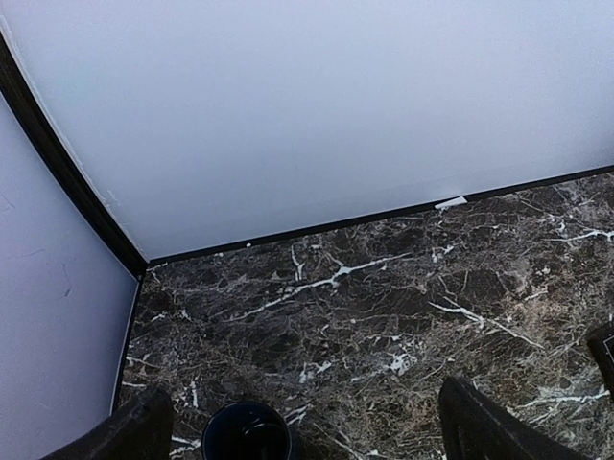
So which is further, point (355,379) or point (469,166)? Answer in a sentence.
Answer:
My answer is point (469,166).
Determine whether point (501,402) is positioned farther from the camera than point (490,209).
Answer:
No.
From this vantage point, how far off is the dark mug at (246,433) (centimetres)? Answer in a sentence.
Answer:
That's 33 cm.
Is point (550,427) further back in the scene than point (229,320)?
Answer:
No.
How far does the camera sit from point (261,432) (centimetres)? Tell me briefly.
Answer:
33 cm, roughly.
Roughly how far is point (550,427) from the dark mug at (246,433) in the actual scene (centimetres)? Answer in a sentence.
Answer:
It's about 35 cm.
